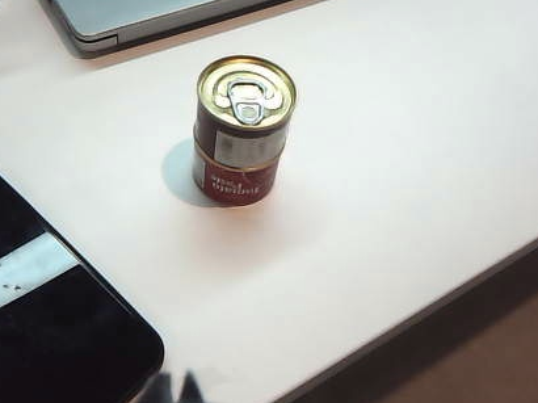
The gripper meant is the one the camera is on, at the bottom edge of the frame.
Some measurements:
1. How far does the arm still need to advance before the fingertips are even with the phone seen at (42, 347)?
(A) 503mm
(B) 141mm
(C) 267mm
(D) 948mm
(B) 141mm
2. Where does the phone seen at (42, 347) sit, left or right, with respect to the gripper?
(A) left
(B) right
(A) left
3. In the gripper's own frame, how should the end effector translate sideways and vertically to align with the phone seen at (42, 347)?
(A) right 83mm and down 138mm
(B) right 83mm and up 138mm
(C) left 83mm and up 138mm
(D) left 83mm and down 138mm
(D) left 83mm and down 138mm
